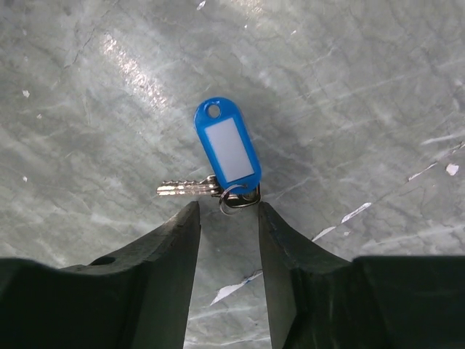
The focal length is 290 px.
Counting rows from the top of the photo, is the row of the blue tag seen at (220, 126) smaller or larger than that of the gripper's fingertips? Smaller.
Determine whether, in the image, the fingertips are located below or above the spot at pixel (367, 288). Above.
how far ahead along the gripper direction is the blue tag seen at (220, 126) ~20 millimeters.
